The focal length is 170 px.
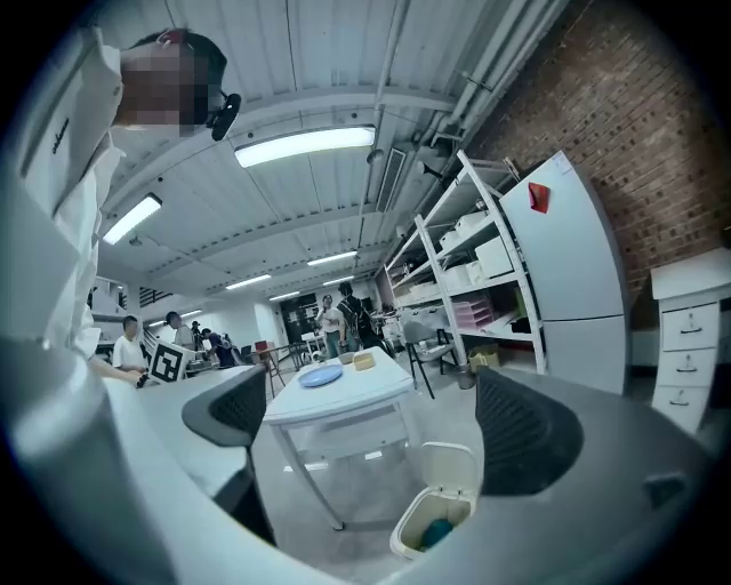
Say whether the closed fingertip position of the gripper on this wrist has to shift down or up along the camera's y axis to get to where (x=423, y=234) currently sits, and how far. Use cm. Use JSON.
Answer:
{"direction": "up", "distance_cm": 66.2}

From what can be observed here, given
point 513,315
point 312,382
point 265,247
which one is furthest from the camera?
point 265,247

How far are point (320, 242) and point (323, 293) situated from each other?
2010mm

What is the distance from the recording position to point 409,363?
2.84 meters

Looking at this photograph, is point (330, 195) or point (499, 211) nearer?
point (499, 211)

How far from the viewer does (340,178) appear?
7.186 feet

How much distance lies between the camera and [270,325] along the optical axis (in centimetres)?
532.4

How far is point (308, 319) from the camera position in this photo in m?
5.32

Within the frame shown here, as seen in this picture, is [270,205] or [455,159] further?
[270,205]

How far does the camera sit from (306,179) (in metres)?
2.03

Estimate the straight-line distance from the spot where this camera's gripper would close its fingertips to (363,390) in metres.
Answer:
0.62

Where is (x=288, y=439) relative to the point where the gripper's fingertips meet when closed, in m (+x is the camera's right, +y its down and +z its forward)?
(-0.310, 0.551, 0.404)

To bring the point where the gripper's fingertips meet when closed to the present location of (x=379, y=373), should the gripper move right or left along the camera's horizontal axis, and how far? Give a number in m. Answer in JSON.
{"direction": "right", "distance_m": 0.058}

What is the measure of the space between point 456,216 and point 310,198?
82.00 inches

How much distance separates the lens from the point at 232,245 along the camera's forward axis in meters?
2.53

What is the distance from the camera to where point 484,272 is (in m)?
1.22

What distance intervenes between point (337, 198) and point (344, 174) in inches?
20.47

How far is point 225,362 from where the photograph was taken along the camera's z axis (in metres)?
2.67

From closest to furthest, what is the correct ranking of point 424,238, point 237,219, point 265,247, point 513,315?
point 513,315, point 424,238, point 237,219, point 265,247

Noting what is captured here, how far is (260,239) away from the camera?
264.2 centimetres

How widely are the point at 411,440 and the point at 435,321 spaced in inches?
66.71

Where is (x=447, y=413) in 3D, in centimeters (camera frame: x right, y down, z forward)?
(70.2, 114.0, 126.7)

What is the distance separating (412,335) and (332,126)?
2.32 metres

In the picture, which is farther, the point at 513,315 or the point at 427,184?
the point at 427,184

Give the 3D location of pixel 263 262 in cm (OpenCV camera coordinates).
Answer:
(-267.2, -60.4, 395.8)

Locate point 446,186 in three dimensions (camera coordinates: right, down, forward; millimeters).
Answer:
(704, -908, 1377)

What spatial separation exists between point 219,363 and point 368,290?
183.70 inches
